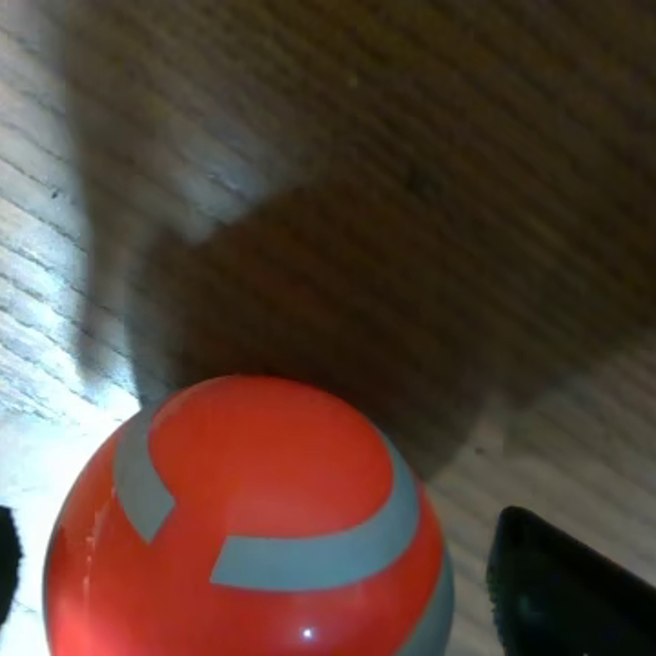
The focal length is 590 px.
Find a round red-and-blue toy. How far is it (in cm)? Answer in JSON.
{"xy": [246, 540], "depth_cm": 6.7}
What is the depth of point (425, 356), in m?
0.10
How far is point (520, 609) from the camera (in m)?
0.08
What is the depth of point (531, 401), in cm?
10.6
